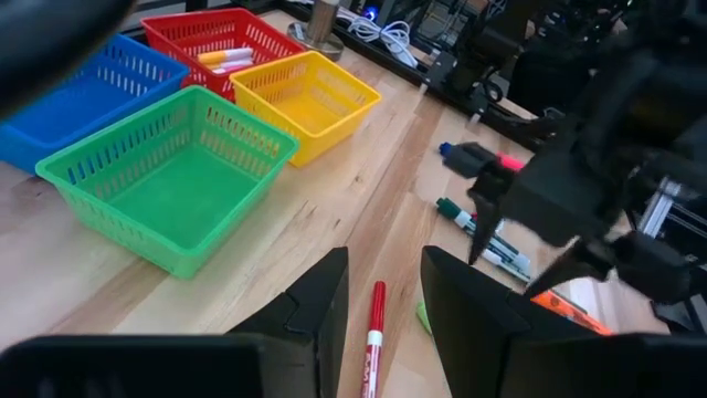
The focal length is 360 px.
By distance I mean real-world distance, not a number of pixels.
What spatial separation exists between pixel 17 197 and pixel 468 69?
607 millimetres

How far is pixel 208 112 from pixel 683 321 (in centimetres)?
60.3

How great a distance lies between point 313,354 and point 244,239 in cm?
26.0

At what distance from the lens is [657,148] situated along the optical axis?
0.583 ft

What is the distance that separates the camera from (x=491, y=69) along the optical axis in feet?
1.990

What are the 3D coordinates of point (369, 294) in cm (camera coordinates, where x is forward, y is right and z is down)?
(30.9, 1.2, 7.9)

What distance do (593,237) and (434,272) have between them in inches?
7.01

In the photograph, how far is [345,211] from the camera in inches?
14.49

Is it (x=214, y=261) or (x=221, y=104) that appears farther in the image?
(x=221, y=104)

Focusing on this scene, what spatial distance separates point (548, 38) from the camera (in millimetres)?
2051

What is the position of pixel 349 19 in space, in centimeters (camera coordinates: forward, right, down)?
(69.8, -1.2, -35.9)

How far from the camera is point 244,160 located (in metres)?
0.344

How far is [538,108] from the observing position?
2237mm

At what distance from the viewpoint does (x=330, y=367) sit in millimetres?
74

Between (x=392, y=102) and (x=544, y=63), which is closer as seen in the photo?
(x=392, y=102)

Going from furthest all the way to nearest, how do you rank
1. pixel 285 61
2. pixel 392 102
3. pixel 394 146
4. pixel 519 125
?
pixel 519 125 → pixel 392 102 → pixel 394 146 → pixel 285 61

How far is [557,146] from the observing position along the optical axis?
23.6 cm
